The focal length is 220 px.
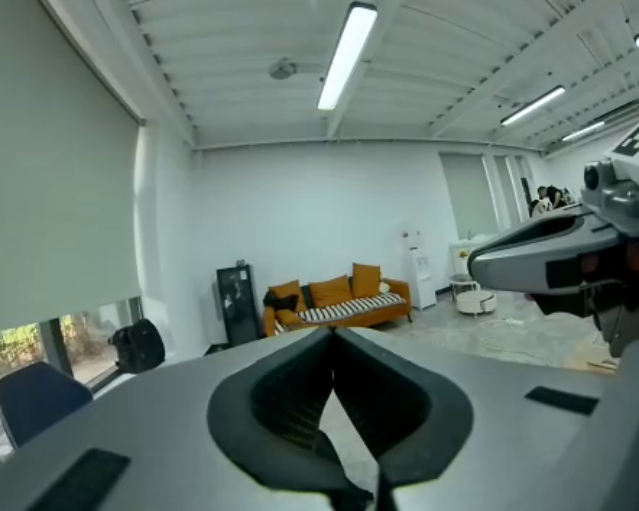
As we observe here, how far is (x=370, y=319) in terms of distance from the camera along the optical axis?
277.4 cm

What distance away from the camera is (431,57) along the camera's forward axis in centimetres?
178.5

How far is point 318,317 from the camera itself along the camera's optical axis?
8.921 ft

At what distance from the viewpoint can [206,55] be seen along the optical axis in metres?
1.503

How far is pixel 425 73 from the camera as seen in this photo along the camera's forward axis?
2.085 meters

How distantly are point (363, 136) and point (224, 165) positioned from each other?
8.014 ft

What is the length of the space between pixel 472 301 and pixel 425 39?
3314mm

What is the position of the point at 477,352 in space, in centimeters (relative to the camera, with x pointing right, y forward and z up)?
(148.3, 176.8, -98.5)

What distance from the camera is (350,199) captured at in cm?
356.2

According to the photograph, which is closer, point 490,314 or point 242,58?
point 242,58

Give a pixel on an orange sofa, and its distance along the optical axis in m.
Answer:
(330, 293), 3.228 m

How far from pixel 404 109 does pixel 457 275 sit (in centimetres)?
297.5

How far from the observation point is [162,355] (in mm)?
1774

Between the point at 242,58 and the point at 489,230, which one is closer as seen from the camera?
the point at 242,58

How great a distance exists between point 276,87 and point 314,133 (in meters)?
1.178

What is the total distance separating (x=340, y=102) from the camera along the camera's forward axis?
7.728 feet

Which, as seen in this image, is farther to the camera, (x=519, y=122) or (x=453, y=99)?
(x=519, y=122)

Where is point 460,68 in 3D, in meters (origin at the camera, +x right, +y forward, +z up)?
(1.917, 1.941, 2.457)
